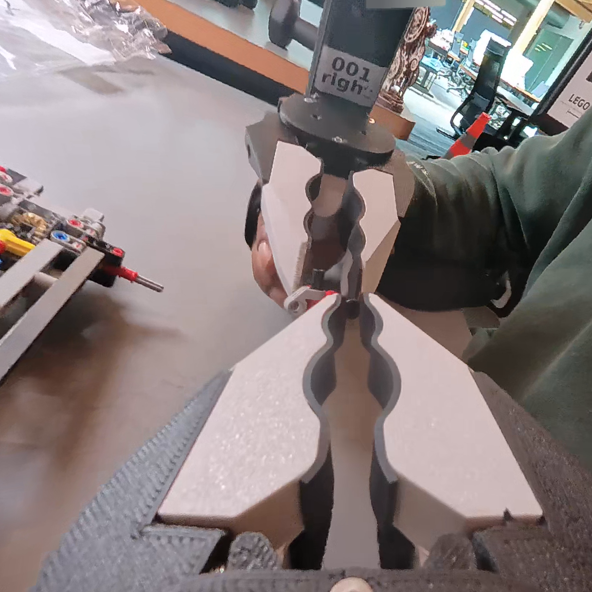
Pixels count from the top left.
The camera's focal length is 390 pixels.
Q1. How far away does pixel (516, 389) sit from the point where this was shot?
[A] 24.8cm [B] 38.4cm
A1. A

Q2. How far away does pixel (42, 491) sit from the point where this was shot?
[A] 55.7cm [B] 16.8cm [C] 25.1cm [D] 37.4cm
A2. B

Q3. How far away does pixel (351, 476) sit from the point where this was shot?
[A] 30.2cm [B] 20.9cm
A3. B

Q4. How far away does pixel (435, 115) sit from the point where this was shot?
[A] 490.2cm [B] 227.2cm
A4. A

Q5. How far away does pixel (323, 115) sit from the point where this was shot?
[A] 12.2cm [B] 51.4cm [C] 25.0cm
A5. C

